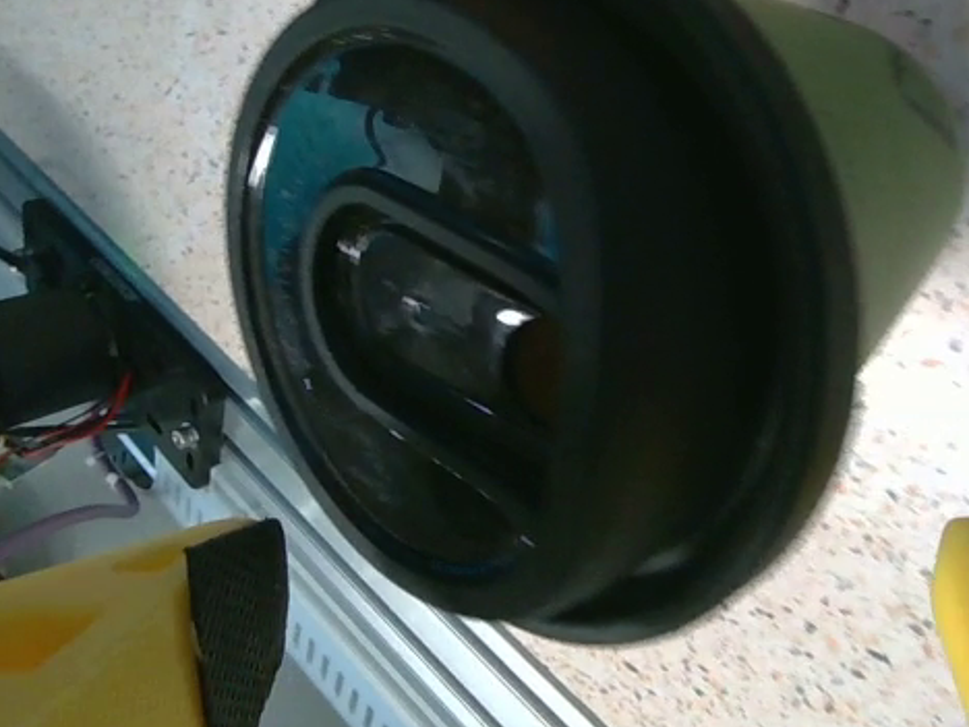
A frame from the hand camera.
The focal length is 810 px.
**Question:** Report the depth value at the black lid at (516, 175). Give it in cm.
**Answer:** 7.7

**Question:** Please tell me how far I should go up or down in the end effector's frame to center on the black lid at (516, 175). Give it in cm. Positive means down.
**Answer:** -4.5

